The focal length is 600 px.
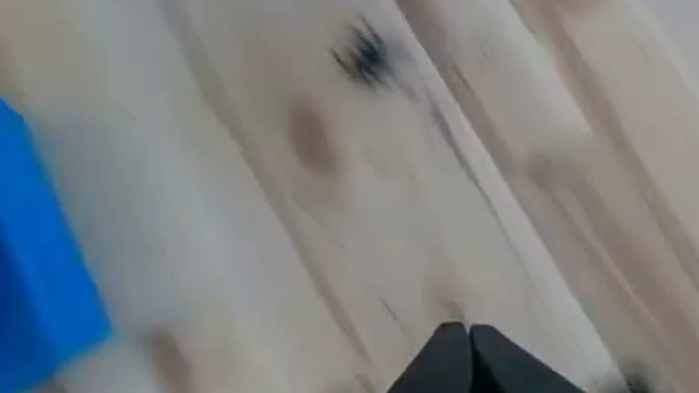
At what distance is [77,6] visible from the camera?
323 millimetres

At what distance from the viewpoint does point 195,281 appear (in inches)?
10.97

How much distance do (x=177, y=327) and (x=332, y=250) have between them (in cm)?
8.0

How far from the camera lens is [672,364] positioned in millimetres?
224

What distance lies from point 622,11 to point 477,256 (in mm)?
126

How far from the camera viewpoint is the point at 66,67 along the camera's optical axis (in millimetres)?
317

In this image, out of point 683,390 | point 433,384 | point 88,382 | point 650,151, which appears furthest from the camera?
point 88,382

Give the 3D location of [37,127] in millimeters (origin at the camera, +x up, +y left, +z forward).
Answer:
(33, 152, 314)

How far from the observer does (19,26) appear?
1.077 feet

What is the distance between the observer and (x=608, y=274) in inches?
9.33

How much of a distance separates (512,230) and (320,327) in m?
0.094

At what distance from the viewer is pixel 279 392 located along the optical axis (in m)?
0.259

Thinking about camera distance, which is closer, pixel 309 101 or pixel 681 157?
pixel 681 157

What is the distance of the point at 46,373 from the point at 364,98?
6.64 inches

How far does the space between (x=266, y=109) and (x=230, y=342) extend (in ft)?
0.355

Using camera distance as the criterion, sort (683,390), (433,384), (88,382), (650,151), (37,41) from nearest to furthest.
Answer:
(433,384), (683,390), (650,151), (88,382), (37,41)

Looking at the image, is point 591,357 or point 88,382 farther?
point 88,382

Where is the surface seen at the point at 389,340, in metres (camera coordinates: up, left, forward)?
(-0.062, -0.018, 0.253)

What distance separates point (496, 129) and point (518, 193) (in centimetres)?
3.0

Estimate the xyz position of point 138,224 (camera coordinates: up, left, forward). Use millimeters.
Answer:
(-14, 97, 291)

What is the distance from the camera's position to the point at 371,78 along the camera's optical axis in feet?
0.915

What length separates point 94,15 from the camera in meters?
0.320
